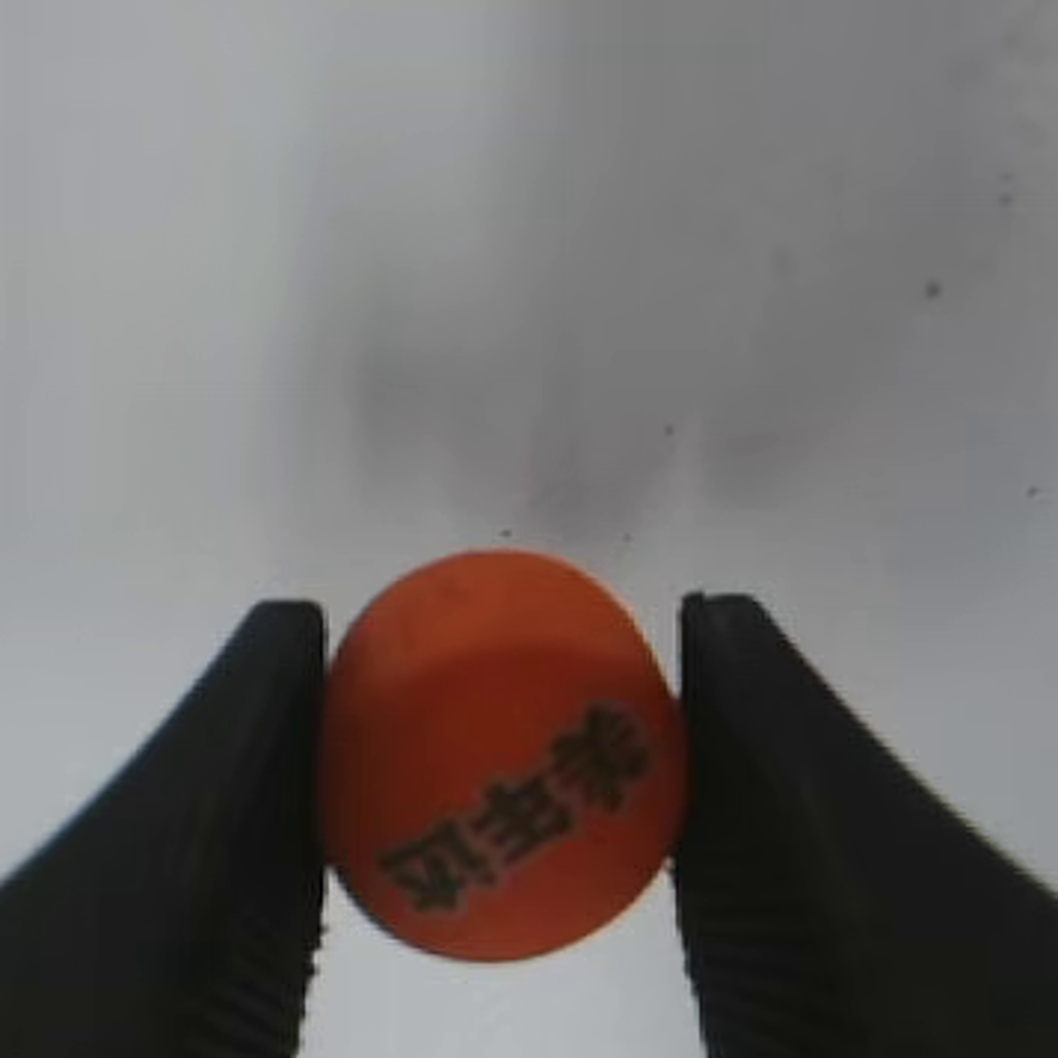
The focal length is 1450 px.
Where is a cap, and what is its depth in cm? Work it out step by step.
Position in the image: (502, 760)
Edge pixels: (502, 549), (502, 961)
Span in the image = 961 - 549 = 412 px
Actual span ≈ 3.1 cm
Depth = focal length * actual span / span in the image = 1450 * 3.1 / 412 = 10.9 cm
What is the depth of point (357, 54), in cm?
13.8
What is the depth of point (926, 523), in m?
0.141
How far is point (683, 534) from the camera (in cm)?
14.3
